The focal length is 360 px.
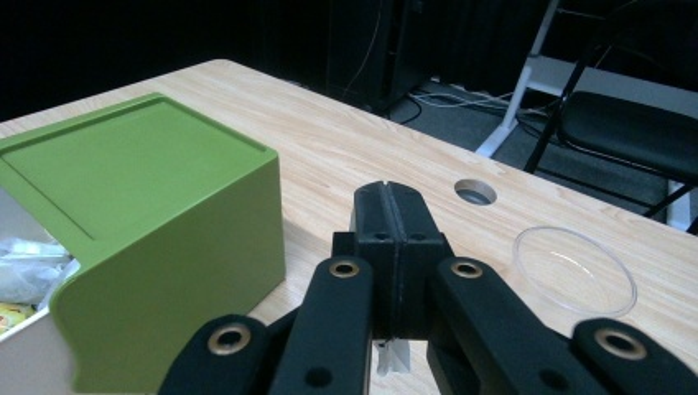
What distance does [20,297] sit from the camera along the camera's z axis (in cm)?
23.5

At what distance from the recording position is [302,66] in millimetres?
1629

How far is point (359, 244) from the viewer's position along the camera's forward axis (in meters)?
0.081

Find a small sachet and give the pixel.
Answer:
(394, 354)

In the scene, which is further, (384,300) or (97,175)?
(97,175)

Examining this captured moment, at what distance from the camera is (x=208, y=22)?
126.7 centimetres

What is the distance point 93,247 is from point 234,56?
1.449 metres

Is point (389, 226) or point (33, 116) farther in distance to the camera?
point (33, 116)

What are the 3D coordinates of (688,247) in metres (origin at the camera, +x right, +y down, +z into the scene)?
(0.360, 0.054, 0.376)

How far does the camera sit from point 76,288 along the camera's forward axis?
14.9 centimetres

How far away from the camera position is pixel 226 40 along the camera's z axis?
1372mm

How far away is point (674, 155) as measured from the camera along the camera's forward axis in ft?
2.821

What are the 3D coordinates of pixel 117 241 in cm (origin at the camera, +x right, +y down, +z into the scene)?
(-10.5, 2.0, 16.2)

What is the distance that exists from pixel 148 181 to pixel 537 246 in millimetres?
254

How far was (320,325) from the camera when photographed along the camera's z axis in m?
0.057

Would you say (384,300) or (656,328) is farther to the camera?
(656,328)

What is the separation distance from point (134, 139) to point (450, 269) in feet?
0.780

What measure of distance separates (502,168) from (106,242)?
44.0 centimetres
